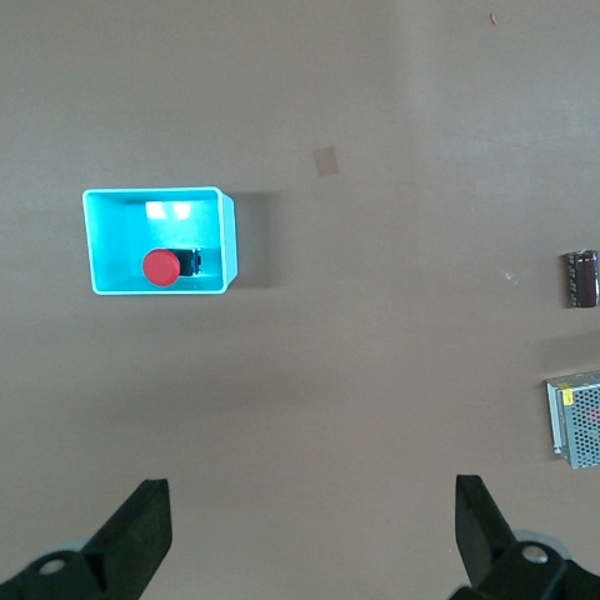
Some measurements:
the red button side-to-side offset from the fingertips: 0.180 metres to the left
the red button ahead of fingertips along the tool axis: 0.337 metres
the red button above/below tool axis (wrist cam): 0.074 metres up
